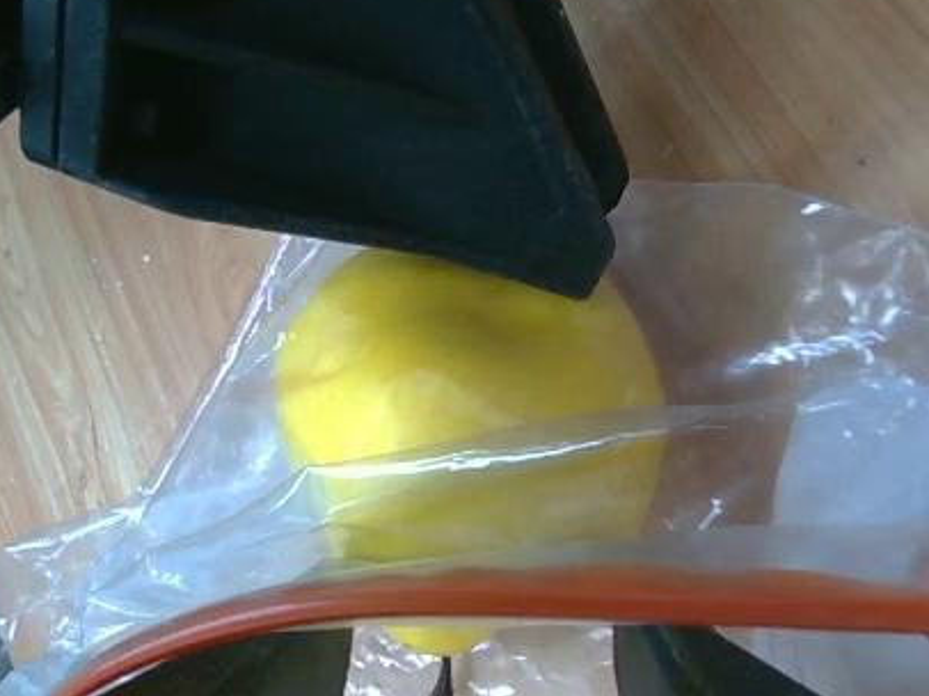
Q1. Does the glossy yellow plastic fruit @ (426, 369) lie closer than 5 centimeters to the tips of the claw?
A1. Yes

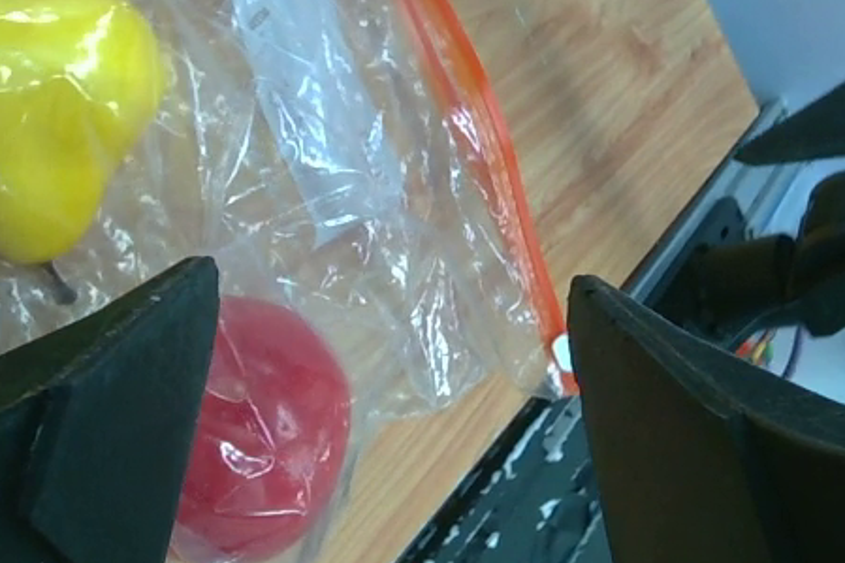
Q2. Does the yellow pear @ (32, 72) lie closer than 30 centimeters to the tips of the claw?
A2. Yes

